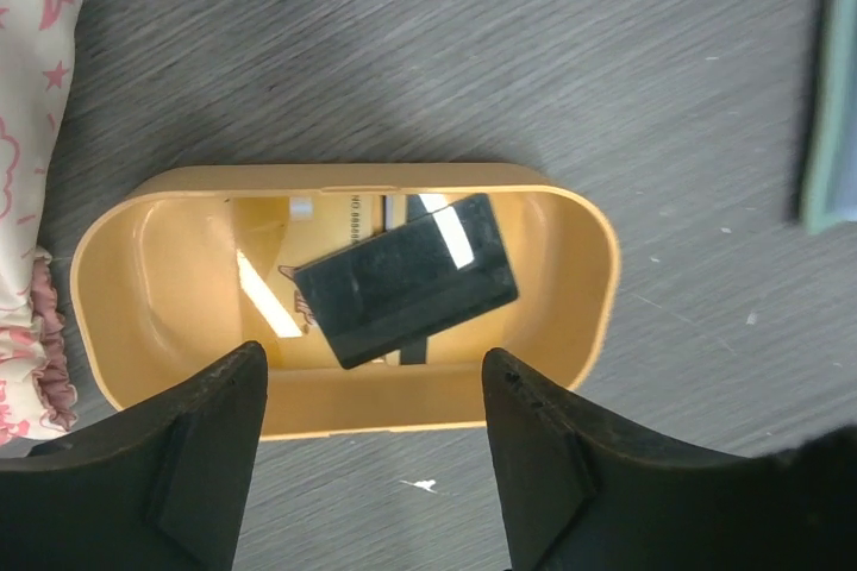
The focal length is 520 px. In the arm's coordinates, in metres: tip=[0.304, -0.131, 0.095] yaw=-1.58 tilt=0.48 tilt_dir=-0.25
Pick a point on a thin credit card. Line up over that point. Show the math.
Thin credit card: pixel (424, 276)
Spot straight below the gripper: (353, 267)
Offset right in the image ~ 0.030 m
Offset up in the image ~ -0.006 m
Image right, in the arm's axes = (cos(yaw), sin(yaw)) = (cos(-1.58), sin(-1.58)) = (-0.009, -1.000)
Image up, in the arm's axes = (-sin(yaw), cos(yaw)) = (1.000, -0.009)
Move = offset right * image right + offset up * image up = 0.030 * (-0.009, -1.000) + (-0.006) * (1.000, -0.009) = (-0.006, -0.030) m
Goal = tip + move = (0.304, -0.131) + (-0.006, -0.030) = (0.298, -0.161) m
Distance to move = sqrt((-0.006)**2 + (-0.030)**2) = 0.031 m
Lined up to begin with (within 0.02 m)? 0.031 >= 0.02, so no
